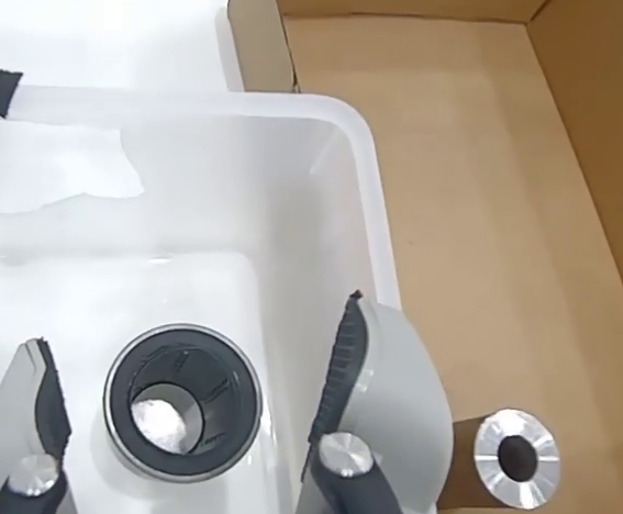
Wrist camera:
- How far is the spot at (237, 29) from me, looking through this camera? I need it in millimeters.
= 301
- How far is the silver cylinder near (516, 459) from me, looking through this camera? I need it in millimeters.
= 213
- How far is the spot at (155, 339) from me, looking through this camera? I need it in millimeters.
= 163
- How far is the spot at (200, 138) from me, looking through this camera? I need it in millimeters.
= 181
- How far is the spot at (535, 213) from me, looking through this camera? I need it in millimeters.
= 328
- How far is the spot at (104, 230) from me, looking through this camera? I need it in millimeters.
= 221
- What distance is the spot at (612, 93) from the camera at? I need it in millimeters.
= 338
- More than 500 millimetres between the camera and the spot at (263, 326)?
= no
